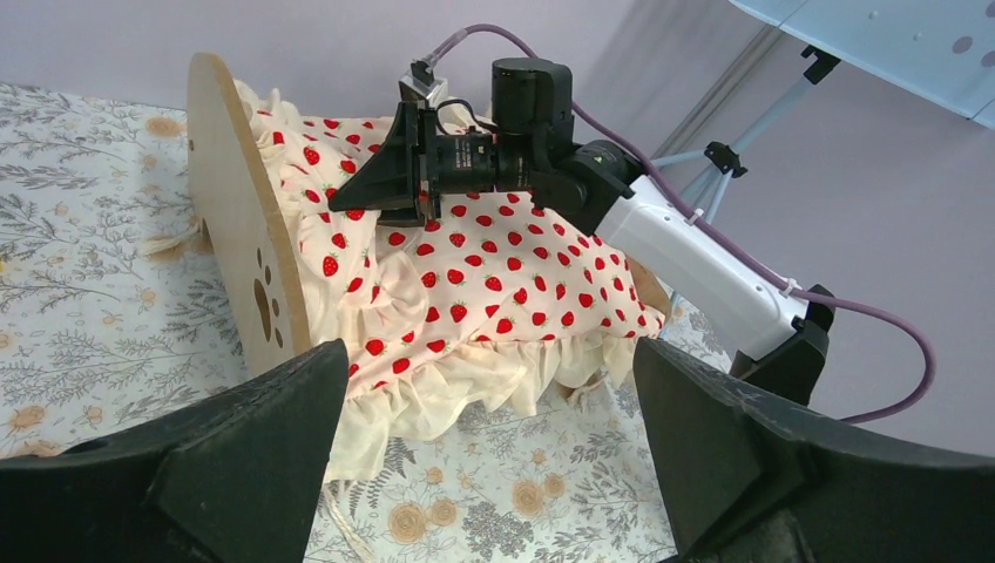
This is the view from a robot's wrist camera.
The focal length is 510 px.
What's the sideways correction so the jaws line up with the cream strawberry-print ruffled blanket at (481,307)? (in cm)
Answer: Left 1.6 cm
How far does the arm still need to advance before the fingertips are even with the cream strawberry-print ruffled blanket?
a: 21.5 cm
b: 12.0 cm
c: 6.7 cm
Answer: a
